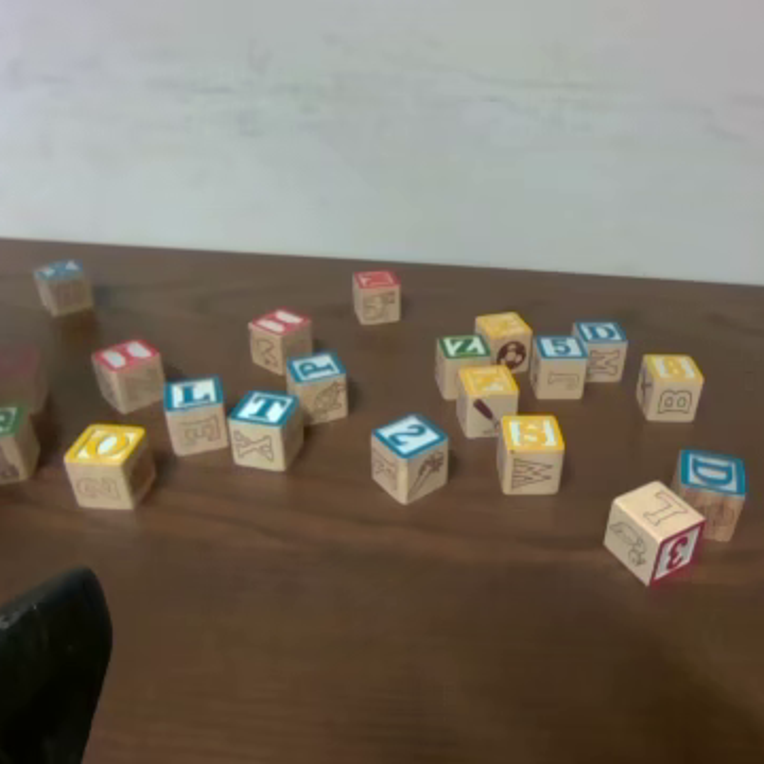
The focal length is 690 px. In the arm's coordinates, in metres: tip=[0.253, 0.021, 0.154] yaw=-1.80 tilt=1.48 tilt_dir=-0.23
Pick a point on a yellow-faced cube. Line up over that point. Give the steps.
Yellow-faced cube: at (109, 459)
Where the gripper would land: below the image
Error right in the image ≈ -0.163 m
Error up in the image ≈ 0.199 m
Image right, in the arm's axes = (cos(yaw), sin(yaw)) = (cos(-1.80), sin(-1.80)) = (-0.227, -0.974)
Image up, in the arm's axes = (-sin(yaw), cos(yaw)) = (0.974, -0.227)
Move = error right × image right + error up × image up = -0.163 × (-0.227, -0.974) + 0.199 × (0.974, -0.227) = (0.231, 0.114) m
Goal = tip + move = (0.253, 0.021) + (0.231, 0.114) = (0.484, 0.135) m
Length of the move = √(0.231² + 0.114²) = 0.258 m
Lined up before the move (within 0.02 m)? 0.258 ≥ 0.02, so no
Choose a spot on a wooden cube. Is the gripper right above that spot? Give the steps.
Wooden cube: at (652, 540)
Where the gripper would land: below the image
Error right in the image ≈ 0.090 m
Error up in the image ≈ 0.162 m
Image right, in the arm's axes = (cos(yaw), sin(yaw)) = (cos(-1.80), sin(-1.80)) = (-0.227, -0.974)
Image up, in the arm's axes = (-sin(yaw), cos(yaw)) = (0.974, -0.227)
Move = error right × image right + error up × image up = 0.090 × (-0.227, -0.974) + 0.162 × (0.974, -0.227) = (0.137, -0.124) m
Goal = tip + move = (0.253, 0.021) + (0.137, -0.124) = (0.390, -0.103) m
Length of the move = √(0.137² + (-0.124)²) = 0.185 m
Lined up (within 0.02 m)? 0.185 ≥ 0.02, so no
